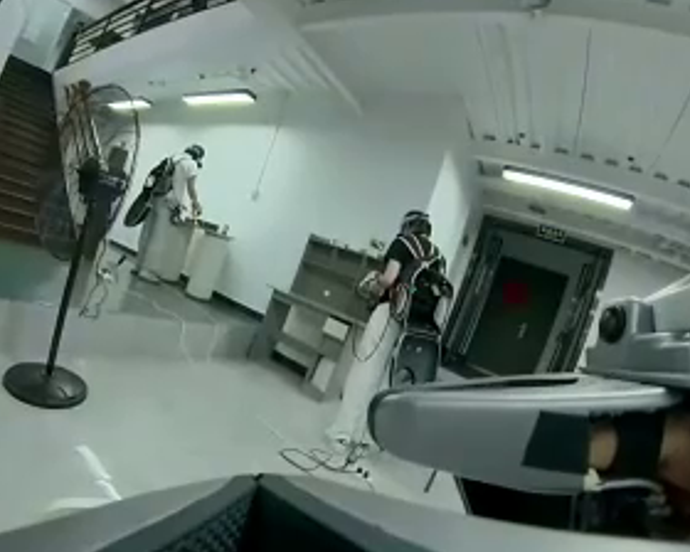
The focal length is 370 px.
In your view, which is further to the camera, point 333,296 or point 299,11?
point 333,296

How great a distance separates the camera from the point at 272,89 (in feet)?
14.040

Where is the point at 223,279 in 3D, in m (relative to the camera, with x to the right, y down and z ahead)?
(-1.382, 0.034, 4.054)

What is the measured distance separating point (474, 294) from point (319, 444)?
14.524ft

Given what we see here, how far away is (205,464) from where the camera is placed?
56.32 inches

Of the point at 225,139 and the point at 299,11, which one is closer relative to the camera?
the point at 299,11

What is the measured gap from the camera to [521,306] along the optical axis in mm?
5697

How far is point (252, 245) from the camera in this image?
3.982 m

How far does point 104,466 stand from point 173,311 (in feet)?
5.923

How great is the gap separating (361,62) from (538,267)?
163.08 inches

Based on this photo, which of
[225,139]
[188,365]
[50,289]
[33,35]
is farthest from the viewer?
[33,35]

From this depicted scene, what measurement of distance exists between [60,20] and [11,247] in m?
6.645

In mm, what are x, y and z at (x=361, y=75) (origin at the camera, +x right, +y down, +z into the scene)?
(209, -1922, 3385)

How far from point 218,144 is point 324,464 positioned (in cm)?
410.6

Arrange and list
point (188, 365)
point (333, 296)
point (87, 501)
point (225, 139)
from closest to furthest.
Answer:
1. point (87, 501)
2. point (188, 365)
3. point (333, 296)
4. point (225, 139)

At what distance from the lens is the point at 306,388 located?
3.108 m

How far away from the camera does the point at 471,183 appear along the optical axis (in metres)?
4.341

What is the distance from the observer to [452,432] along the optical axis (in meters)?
0.125

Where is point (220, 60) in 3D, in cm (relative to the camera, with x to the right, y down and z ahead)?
(-129.8, -246.5, 369.6)

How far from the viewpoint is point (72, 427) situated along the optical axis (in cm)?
120.0

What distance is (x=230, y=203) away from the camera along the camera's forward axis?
4236 millimetres

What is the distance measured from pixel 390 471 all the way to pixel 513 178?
2869mm

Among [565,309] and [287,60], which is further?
[565,309]
